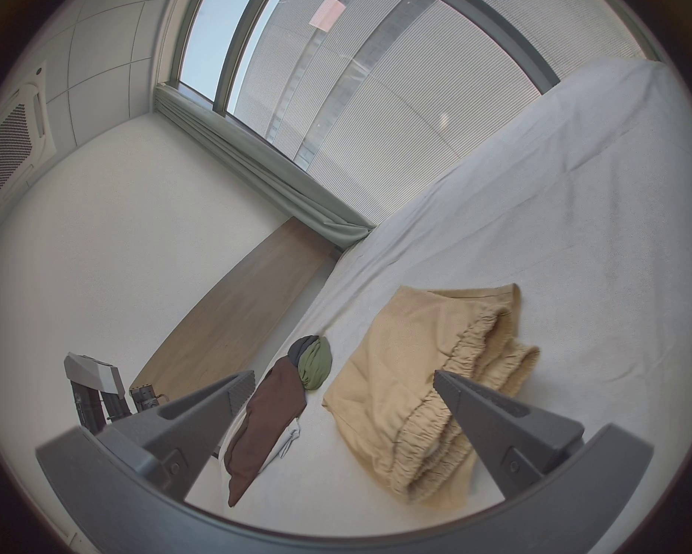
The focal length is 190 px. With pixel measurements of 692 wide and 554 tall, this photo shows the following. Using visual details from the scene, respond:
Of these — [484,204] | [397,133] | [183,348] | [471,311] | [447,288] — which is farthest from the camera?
[397,133]

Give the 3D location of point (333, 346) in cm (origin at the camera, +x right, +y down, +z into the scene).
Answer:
(-3.2, 18.3, 49.2)

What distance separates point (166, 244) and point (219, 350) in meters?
0.699

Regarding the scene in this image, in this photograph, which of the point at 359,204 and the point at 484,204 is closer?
the point at 484,204

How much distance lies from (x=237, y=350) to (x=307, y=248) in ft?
2.564

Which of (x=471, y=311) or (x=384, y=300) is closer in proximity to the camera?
(x=471, y=311)

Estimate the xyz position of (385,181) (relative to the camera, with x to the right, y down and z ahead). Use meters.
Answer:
(0.251, -0.599, 1.127)

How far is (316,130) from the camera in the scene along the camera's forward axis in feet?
3.440

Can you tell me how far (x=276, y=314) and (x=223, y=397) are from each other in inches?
40.33

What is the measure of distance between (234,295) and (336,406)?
92.4 centimetres

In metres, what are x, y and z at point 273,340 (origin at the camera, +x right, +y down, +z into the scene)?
(-0.383, 0.334, 0.958)

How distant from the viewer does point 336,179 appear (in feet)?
4.042

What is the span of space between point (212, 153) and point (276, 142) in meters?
0.597

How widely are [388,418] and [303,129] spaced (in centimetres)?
147.0

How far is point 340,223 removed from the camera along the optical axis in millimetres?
1238

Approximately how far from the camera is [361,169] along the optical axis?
1138 mm

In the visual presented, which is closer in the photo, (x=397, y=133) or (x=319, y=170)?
(x=397, y=133)

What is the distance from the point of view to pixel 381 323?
294mm

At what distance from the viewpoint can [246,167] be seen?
3.791 feet

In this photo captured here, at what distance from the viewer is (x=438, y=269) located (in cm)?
35.1

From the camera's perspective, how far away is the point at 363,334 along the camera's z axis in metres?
0.414

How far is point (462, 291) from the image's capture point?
0.246 meters

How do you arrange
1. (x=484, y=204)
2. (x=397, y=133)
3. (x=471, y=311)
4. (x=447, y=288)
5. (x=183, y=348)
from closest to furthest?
(x=471, y=311) → (x=447, y=288) → (x=484, y=204) → (x=183, y=348) → (x=397, y=133)
